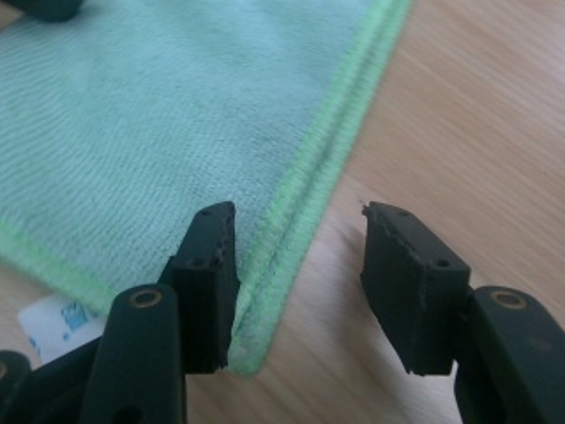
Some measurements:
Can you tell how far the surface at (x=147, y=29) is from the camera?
126 millimeters
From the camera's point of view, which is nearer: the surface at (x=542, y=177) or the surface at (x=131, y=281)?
the surface at (x=131, y=281)
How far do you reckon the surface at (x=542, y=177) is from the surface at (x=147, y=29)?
138 millimeters
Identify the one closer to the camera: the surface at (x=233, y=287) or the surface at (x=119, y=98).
the surface at (x=233, y=287)
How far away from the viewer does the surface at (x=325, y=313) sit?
110 millimeters
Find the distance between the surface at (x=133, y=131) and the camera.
109 millimeters
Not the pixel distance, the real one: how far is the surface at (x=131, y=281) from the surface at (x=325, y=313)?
54 millimeters
